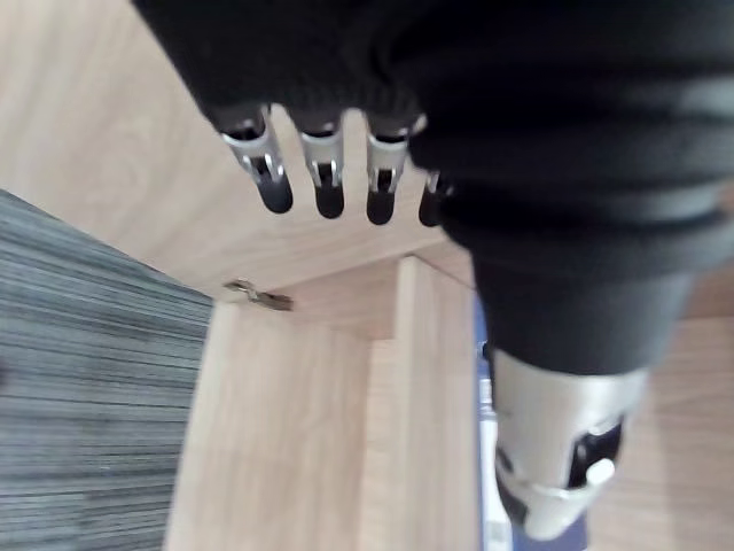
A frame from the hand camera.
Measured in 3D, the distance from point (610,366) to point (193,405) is 651 millimeters.
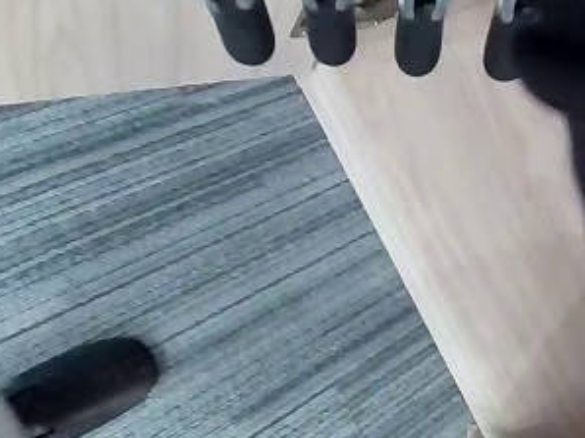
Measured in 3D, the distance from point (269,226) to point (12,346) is 236 millimeters.
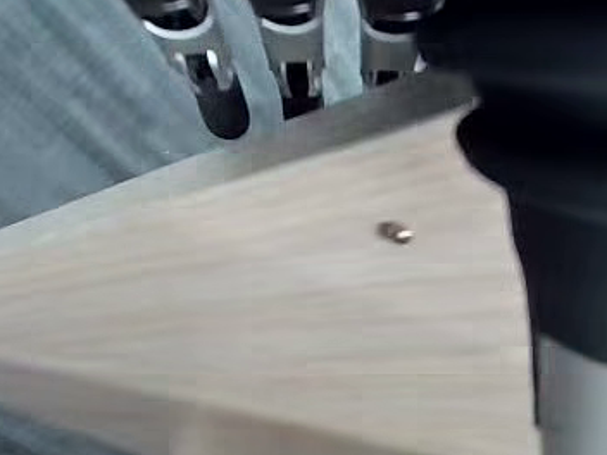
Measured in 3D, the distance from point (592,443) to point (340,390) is 173 millimeters.
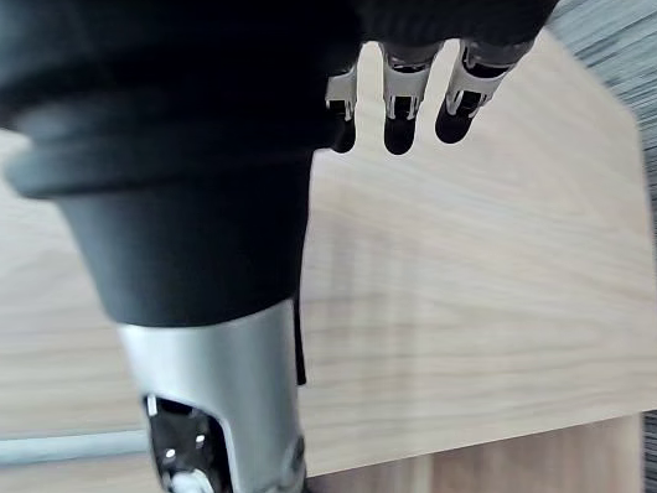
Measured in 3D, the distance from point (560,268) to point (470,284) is 143 millimeters.
